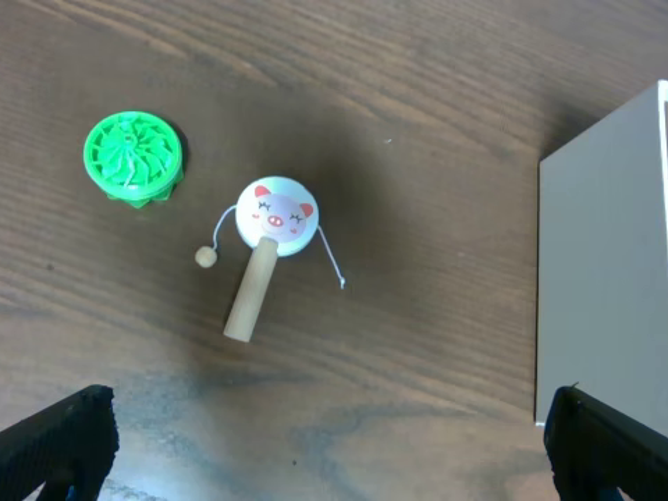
Query: How distant is the green round toy at (131, 148) from the gripper fingertips (millimetres)?
Result: 205 mm.
Query: In this image, how far are the gripper's fingertips from the pig-faced rattle drum at (276, 209) (millimetres)?
Result: 188 mm.
